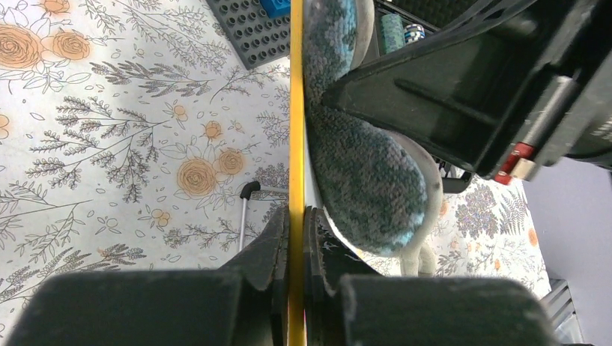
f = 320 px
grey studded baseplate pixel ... [249, 26]
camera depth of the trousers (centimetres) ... not in the image
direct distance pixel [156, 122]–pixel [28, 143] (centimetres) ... 9.9
